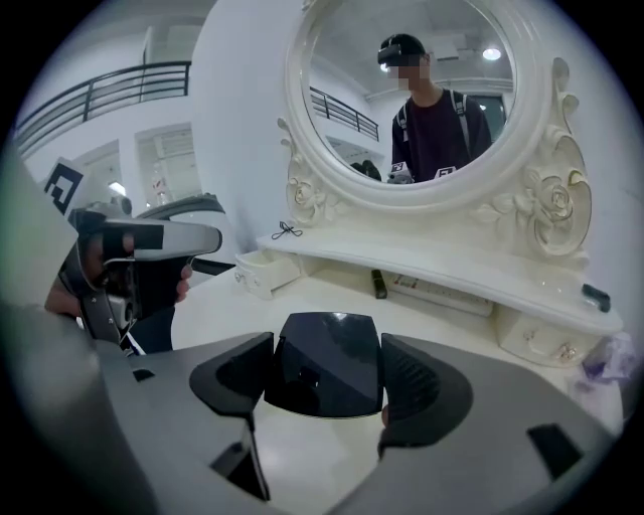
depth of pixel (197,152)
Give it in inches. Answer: Looks like 46.7 in.
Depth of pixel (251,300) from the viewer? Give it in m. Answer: I'd estimate 0.313 m.
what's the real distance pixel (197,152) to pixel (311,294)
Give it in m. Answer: Straight line: 2.070 m.
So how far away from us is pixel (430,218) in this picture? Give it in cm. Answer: That's 22.6 cm.
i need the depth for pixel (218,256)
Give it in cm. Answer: Somewhere near 60.7 cm.
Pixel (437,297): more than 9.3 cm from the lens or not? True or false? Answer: True.
